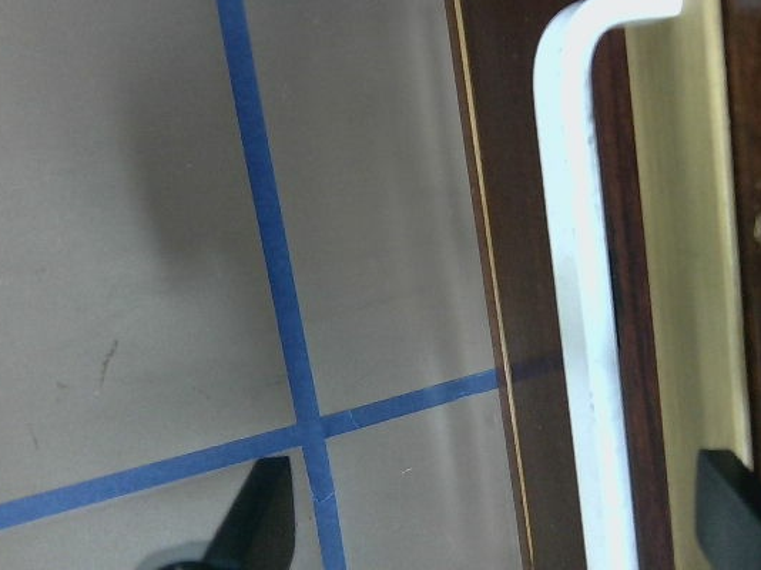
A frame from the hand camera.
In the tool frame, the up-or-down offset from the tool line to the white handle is 0.088 m up.
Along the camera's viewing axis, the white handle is 0.135 m out.
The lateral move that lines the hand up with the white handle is 0.013 m right.
